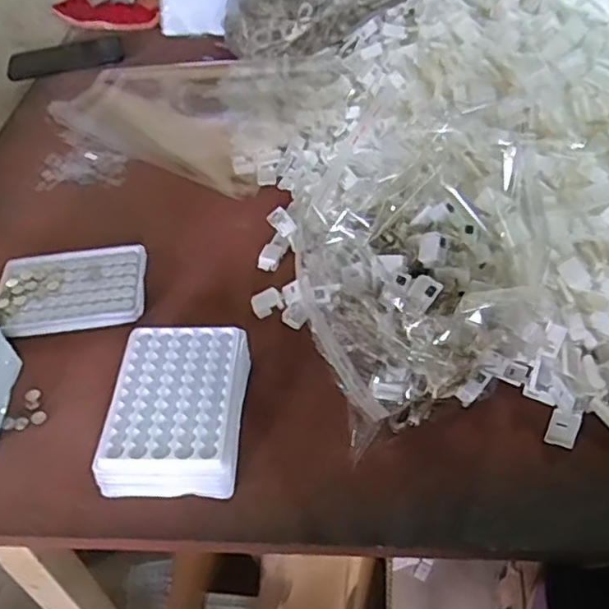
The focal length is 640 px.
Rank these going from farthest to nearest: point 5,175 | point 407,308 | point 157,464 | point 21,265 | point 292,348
point 5,175
point 21,265
point 292,348
point 407,308
point 157,464

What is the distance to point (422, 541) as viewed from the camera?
417 mm

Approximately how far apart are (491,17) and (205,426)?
0.52 m

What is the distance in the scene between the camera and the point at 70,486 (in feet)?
1.43

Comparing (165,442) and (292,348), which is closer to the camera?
(165,442)

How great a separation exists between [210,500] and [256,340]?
0.15 meters

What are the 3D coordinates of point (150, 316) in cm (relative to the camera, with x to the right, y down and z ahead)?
(-13.7, 1.0, 56.6)

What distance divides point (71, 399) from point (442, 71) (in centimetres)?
47.3

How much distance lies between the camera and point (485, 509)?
42.5 centimetres

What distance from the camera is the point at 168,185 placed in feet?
2.29

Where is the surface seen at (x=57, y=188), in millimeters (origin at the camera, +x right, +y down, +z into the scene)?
(-273, -128, 703)

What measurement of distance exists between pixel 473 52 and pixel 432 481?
17.37 inches

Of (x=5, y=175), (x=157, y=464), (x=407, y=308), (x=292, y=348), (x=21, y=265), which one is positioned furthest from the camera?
(x=5, y=175)

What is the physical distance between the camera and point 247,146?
73.2cm

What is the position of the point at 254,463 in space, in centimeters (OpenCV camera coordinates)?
(-3.6, 11.5, 45.3)

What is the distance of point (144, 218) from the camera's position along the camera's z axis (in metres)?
0.65

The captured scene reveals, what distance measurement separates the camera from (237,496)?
17.17 inches

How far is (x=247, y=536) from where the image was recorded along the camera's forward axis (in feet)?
1.40

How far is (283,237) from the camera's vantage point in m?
0.61

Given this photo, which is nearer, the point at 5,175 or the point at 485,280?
the point at 485,280

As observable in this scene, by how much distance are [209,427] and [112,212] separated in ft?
1.06

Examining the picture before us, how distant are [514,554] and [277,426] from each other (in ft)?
0.60

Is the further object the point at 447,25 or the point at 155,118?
the point at 155,118
